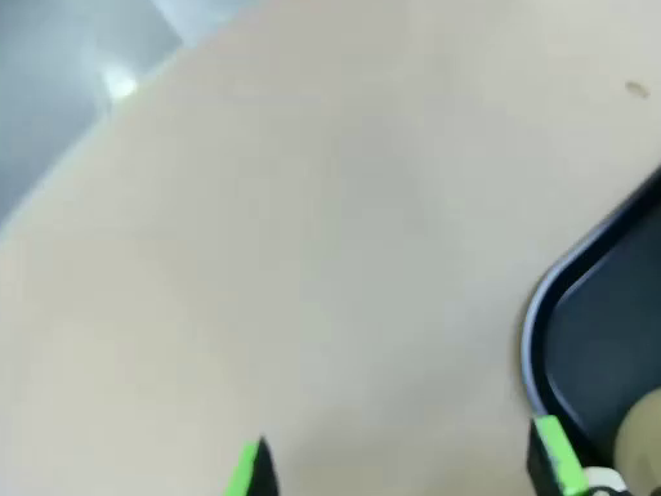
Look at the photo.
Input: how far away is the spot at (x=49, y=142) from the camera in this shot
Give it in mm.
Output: 1485 millimeters
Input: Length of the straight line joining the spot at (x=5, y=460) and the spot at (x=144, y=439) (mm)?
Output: 164 millimeters
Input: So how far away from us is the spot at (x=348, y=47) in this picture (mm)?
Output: 285 millimeters
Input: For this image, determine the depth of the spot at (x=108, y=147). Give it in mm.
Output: 322 millimeters
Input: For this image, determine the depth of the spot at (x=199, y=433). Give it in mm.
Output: 255 millimeters
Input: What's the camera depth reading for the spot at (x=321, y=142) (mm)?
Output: 274 millimeters
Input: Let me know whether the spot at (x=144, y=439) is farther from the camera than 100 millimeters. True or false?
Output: true
